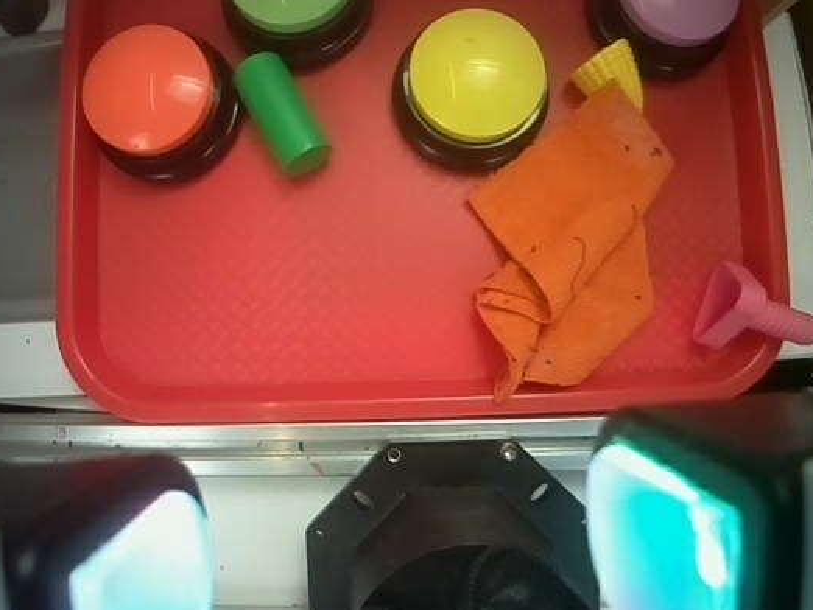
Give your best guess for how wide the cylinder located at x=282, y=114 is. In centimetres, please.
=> 2.9 centimetres
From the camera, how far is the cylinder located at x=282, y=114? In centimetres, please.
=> 26.1 centimetres
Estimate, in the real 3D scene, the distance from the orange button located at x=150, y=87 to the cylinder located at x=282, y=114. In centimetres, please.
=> 7.1 centimetres
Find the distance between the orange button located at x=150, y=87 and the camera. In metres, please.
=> 0.258 metres
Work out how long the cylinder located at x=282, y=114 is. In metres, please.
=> 0.066 metres
